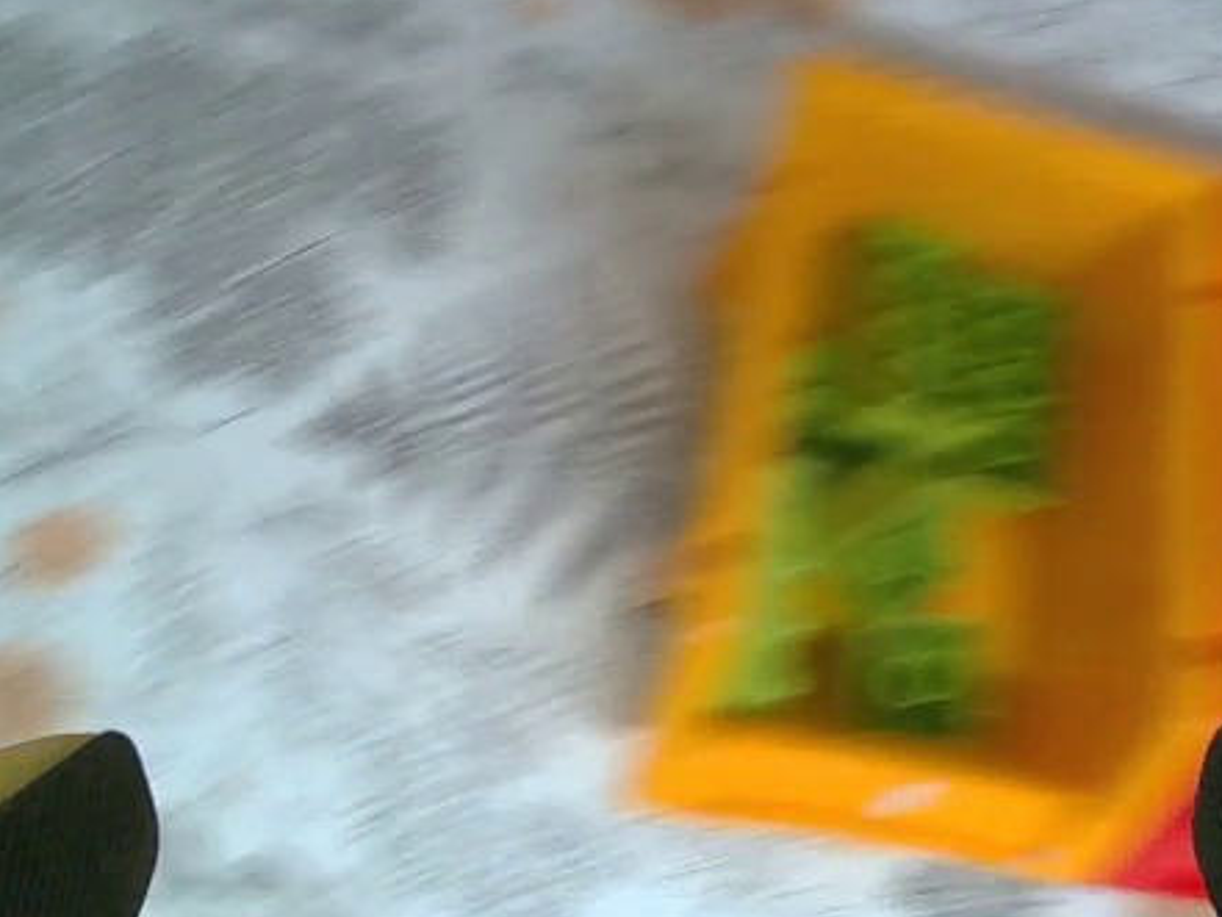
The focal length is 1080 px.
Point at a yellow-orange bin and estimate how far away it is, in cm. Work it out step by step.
Position in the image: (1112, 594)
Opposite edges: (925, 849), (1031, 114)
Size in pixels = √((1031 - 925)² + (849 - 114)²) = 743 px
Actual size ≈ 18.2 cm
Depth = focal length · actual size / size in pixels = 1080 · 18.2 / 743 = 26.5 cm
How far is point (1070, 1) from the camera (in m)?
0.382
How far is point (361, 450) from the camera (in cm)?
29.0
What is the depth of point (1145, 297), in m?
0.289
